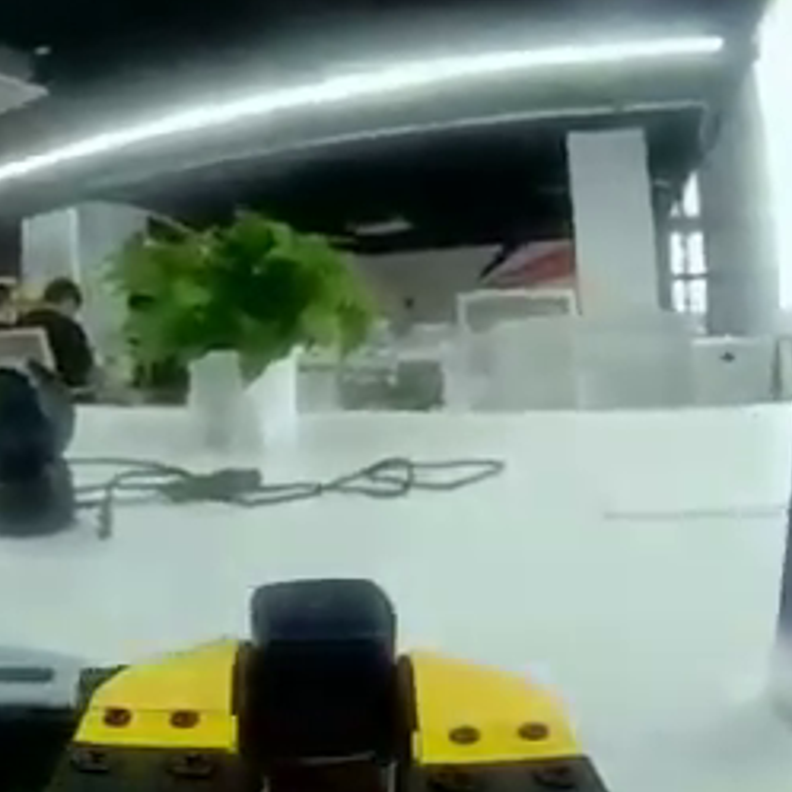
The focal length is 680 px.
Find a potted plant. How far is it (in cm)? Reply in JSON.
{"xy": [227, 300], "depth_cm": 82.3}
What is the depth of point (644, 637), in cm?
27.8
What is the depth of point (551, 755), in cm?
6.8
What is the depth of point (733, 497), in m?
0.49
